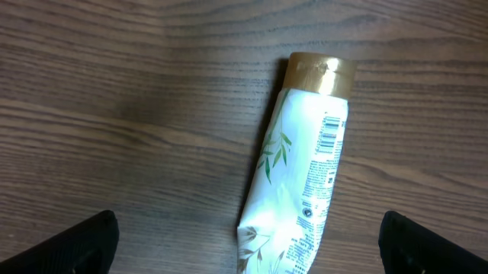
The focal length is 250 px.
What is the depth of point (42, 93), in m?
0.188
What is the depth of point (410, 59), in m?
0.213
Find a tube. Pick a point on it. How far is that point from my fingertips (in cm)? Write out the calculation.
Where the fingertips would meet: at (243, 225), depth ≈ 9.5 cm
Tube: at (282, 224), depth ≈ 19.2 cm
Forward = object depth − fingertip depth = 19.2 − 9.5 = 9.7 cm
Right of the fingertips ≈ 3.0 cm
Down from the fingertips ≈ 3.4 cm
Total distance = √(forward² + right² + down²) = √(9.7² + 3.0² + 3.4²) = 10.7 cm
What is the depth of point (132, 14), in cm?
18.4
